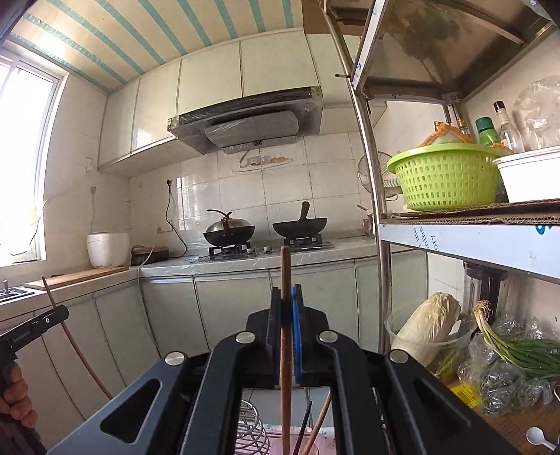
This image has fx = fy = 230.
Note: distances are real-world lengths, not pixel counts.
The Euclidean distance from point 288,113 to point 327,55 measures 20 inches.
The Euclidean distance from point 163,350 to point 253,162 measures 57 inches.
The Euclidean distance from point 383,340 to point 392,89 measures 28 inches.
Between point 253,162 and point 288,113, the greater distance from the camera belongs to point 253,162.
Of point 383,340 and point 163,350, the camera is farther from point 163,350.
